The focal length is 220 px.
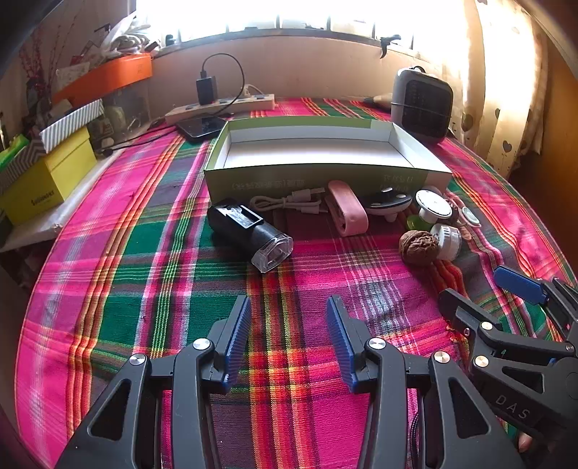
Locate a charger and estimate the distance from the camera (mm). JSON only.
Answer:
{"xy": [206, 91], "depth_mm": 380}

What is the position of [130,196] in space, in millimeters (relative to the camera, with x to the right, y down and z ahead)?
(-185, -57, 208)

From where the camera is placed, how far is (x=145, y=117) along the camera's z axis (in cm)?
45.1

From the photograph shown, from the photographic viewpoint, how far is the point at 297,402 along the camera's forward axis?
0.293ft

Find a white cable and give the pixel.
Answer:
(285, 204)

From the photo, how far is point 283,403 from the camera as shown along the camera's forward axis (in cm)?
8.9

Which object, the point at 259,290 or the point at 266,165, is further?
the point at 266,165

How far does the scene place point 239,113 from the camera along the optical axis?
39.8 centimetres

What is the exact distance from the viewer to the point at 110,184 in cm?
23.4

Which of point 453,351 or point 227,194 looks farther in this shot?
point 227,194

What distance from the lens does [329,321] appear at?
0.11m

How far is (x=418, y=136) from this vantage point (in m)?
0.31

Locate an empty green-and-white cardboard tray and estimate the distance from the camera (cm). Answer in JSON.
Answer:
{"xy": [318, 177], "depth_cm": 17.4}

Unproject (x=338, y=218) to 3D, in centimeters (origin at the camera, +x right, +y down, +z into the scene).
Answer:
(3.8, -2.0, 16.7)

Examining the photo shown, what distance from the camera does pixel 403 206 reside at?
156 mm

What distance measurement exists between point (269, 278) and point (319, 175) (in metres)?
0.09

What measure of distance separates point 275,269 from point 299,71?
59.9cm

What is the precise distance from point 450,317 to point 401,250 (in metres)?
0.06

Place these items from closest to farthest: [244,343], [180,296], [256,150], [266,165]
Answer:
[244,343] < [180,296] < [266,165] < [256,150]

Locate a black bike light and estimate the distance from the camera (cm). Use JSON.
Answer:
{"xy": [249, 233], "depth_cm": 13.7}

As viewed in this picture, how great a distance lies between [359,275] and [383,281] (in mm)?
17

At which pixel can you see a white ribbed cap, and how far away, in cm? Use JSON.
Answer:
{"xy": [446, 240], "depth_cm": 13.0}

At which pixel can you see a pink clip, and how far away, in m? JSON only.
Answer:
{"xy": [347, 209], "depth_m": 0.152}
